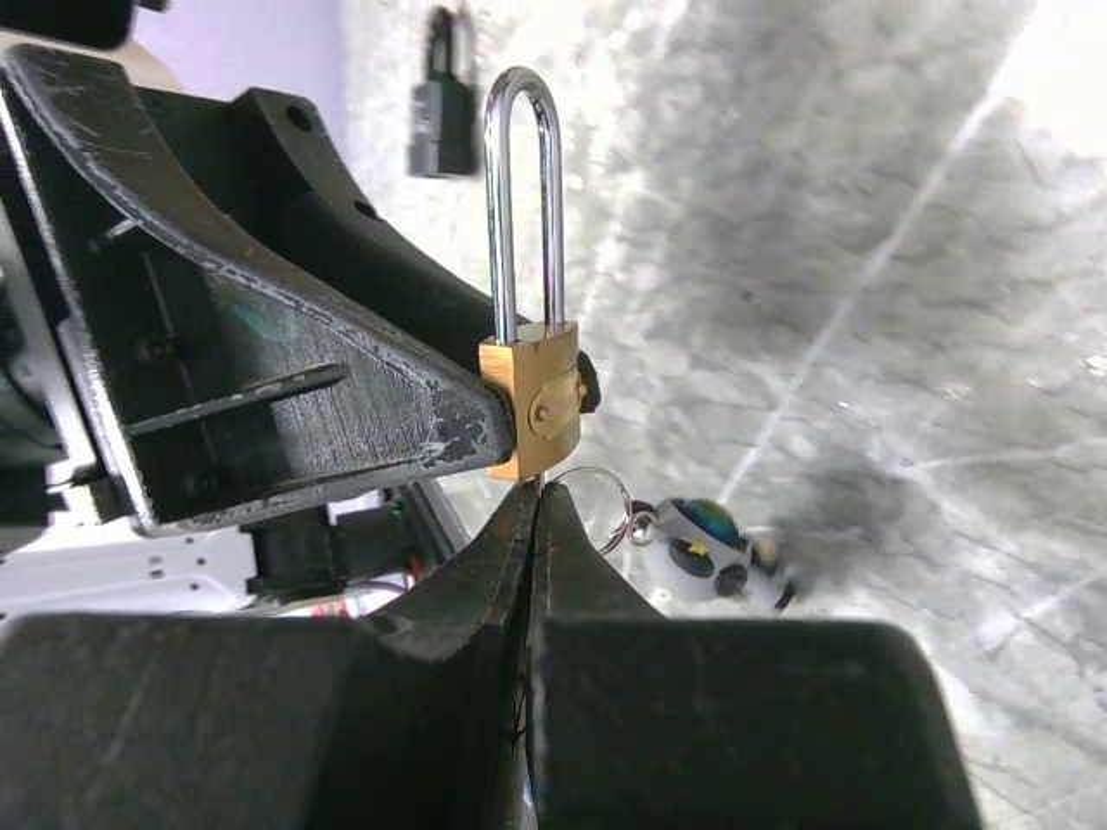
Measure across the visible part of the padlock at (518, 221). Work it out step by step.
Physical size: about 7.2 cm
Edges: (504, 74), (542, 473)
Apparent size = sqrt((542 - 504)^2 + (473 - 74)^2) = 401 px
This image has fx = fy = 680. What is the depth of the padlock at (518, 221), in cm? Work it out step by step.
Depth = focal length * physical size / apparent size = 680 * 7.2 / 401 = 12.2 cm
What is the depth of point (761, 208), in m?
0.186
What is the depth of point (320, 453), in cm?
13.6
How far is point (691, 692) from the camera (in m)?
0.032
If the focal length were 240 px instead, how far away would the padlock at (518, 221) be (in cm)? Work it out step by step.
Depth = focal length * physical size / apparent size = 240 * 7.2 / 401 = 4.3 cm
